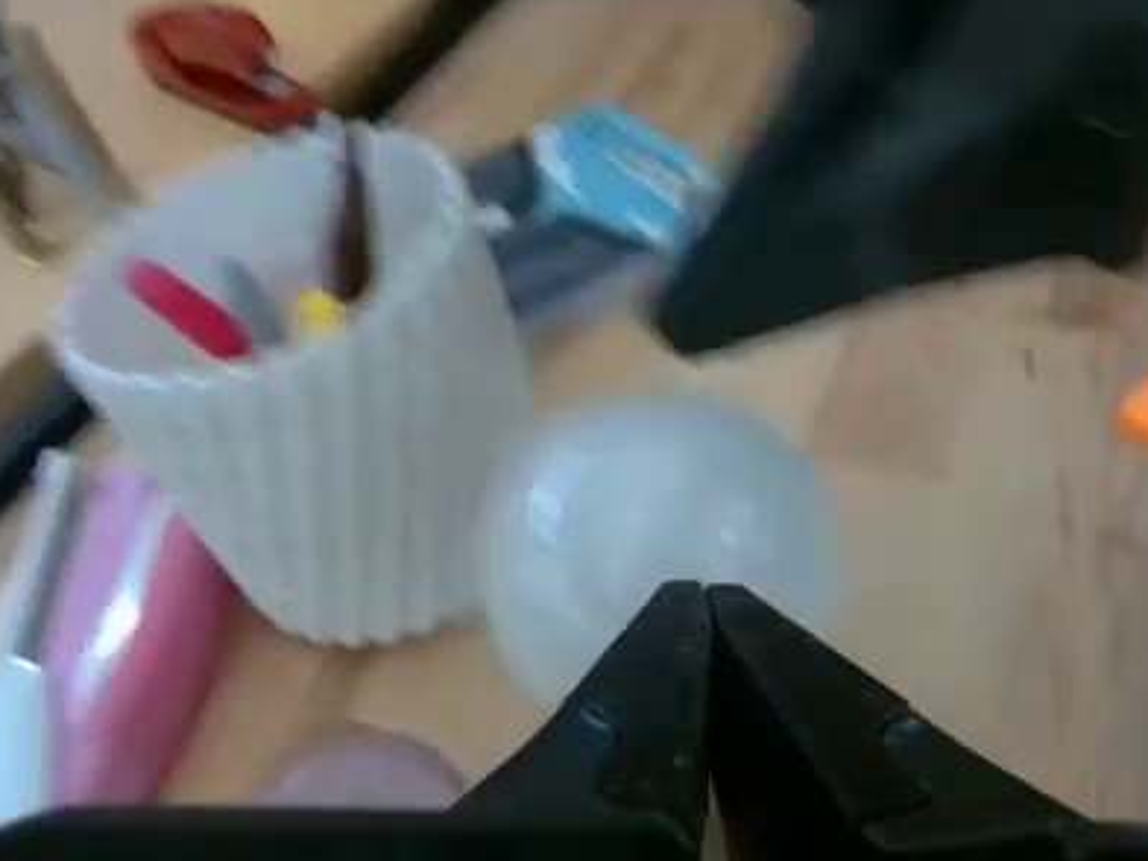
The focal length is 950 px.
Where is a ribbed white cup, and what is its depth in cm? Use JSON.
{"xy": [323, 449], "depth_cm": 23.7}
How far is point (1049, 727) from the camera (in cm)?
24.6
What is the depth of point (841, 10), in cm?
14.6
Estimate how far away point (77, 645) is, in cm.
29.2
